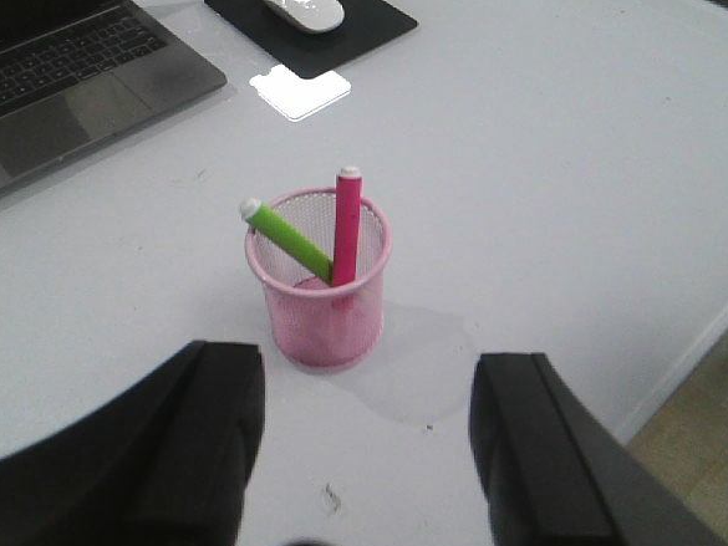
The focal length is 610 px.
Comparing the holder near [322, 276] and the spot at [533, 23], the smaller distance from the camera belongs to the holder near [322, 276].
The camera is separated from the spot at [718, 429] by 118.5 cm.
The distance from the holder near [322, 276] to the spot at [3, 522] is 34.2 cm.
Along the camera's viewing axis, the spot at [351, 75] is 62.8 cm out.
